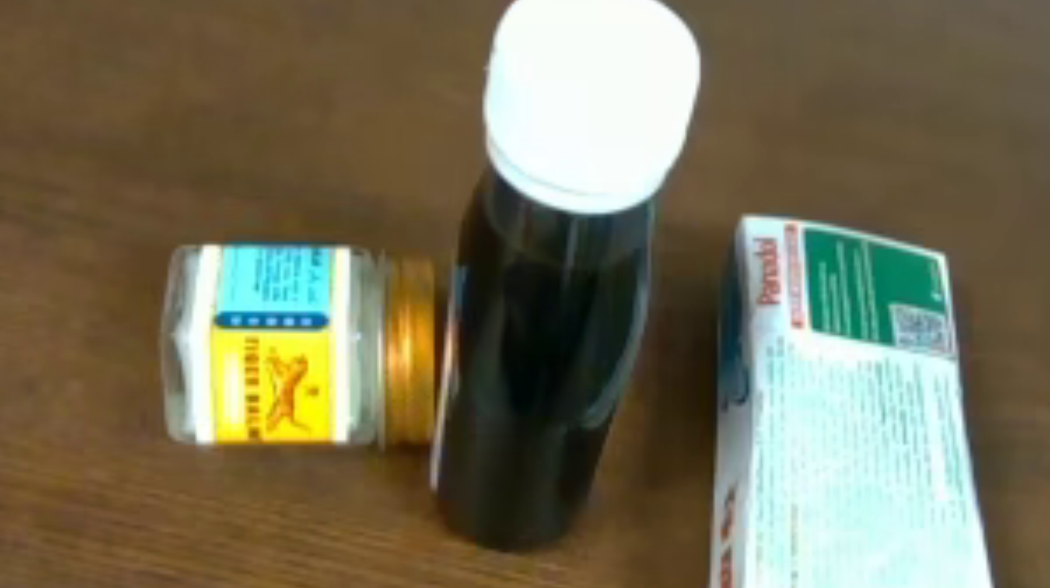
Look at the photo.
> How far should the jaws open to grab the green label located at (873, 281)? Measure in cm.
3.4 cm
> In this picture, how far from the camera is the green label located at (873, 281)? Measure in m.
0.260 m
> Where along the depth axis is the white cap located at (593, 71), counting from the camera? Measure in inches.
6.3 in
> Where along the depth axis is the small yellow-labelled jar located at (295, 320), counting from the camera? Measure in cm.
21.2 cm
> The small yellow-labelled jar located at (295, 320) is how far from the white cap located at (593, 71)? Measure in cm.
8.2 cm
